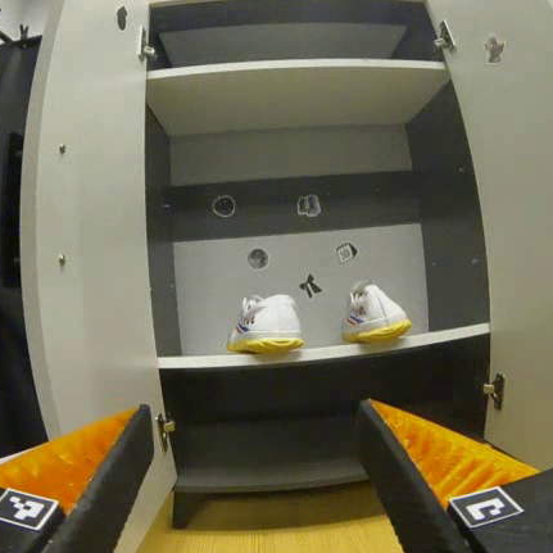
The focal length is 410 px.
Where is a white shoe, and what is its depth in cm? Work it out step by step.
Location: (264, 332)
Opposite edges: (235, 325), (299, 322)
Size in pixels = √((299 - 235)² + (325 - 322)²) = 64 px
Real size ≈ 8.1 cm
Distance = focal length × real size / size in pixels = 410 × 8.1 / 64 = 51.9 cm
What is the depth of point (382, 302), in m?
0.48
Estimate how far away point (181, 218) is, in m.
0.77
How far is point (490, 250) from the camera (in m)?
0.51
